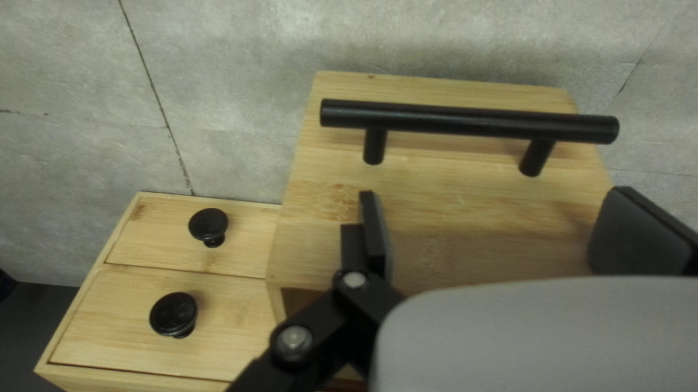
**Question:** I want to know how far the spot at pixel (504,306) is from the camera. Give it in inches.
**Answer:** 3.0

**Question:** How far from the camera would you say the black bar handle @ (468,121) is in inches?
**Answer:** 6.7

**Question:** From this vantage point, how far off is the spot at pixel (678,376) in inches?
**Answer:** 2.5

**Question:** between the spot at pixel (70,285) and the spot at pixel (76,33) which is further from camera
**Answer:** spot at pixel (70,285)

**Question:** The spot at pixel (412,243) closer than the spot at pixel (133,315)?
**Answer:** Yes

**Question:** If you stretched a string from the black bar handle @ (468,121) straight to the spot at pixel (352,273), how long would it be in inches?
**Answer:** 3.8

**Question:** the spot at pixel (352,273) further than 2.9 inches from cam
**Answer:** Yes

